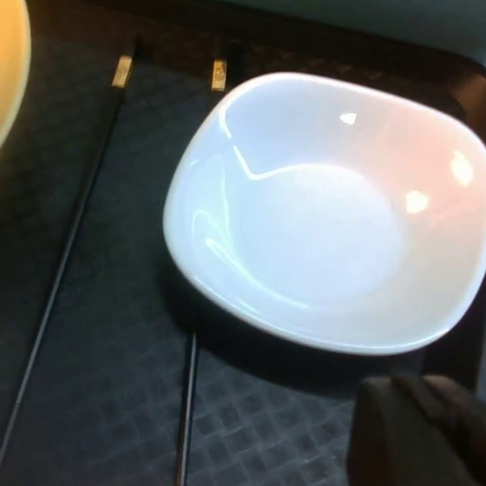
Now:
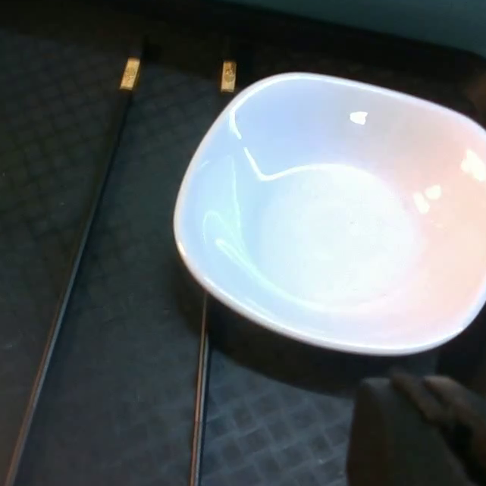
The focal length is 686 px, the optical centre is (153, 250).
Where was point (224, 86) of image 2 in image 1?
[215, 85]
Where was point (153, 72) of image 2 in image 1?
[145, 70]
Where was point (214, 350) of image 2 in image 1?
[201, 348]
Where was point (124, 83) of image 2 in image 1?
[116, 81]
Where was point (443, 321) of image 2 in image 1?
[429, 321]
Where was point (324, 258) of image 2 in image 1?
[312, 258]
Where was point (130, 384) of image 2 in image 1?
[116, 382]
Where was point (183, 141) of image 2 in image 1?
[173, 139]
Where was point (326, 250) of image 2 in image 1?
[314, 250]
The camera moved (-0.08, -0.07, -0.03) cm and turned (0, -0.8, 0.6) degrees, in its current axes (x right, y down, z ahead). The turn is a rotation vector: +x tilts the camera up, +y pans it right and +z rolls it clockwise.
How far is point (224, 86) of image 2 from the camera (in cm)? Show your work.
Same point in image 1: (215, 85)
Lens distortion: small
Without the rotation = (215, 85) rotated by (0, 0.8, -0.6) degrees = (223, 84)
Shift in y = 84 - 86 = -2 px, too small to triangulate
Depth by eye: about 36.2 cm
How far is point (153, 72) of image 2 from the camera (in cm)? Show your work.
Same point in image 1: (145, 70)
Lens distortion: small
Without the rotation = (145, 70) rotated by (0, 0.8, -0.6) degrees = (153, 70)
Shift in y = 70 - 72 = -2 px, too small to triangulate
Depth by eye: about 37.2 cm
